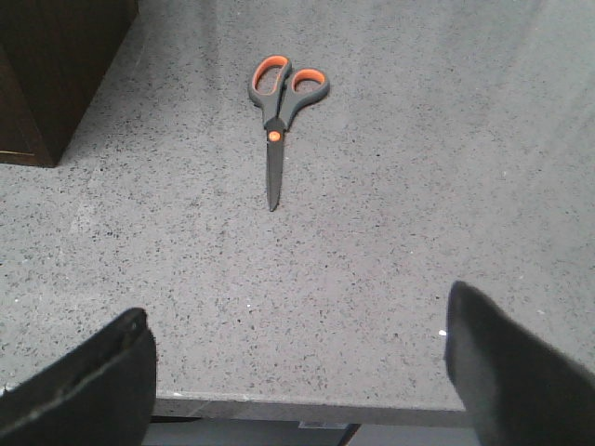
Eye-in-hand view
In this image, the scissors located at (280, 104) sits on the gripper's left.
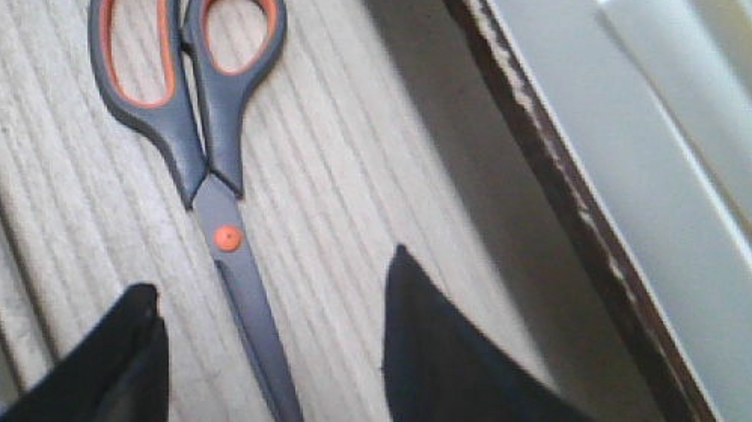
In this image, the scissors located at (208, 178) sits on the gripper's left.
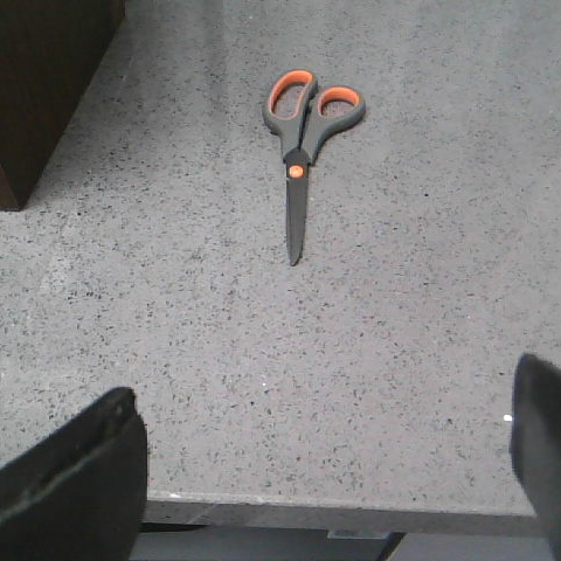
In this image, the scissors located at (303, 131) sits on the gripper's left.
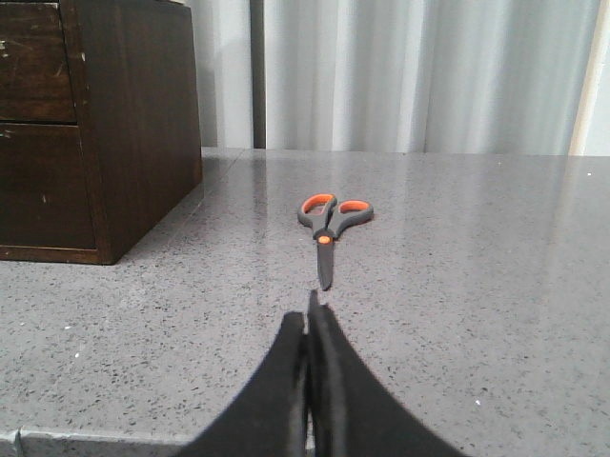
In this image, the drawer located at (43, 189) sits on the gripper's left.
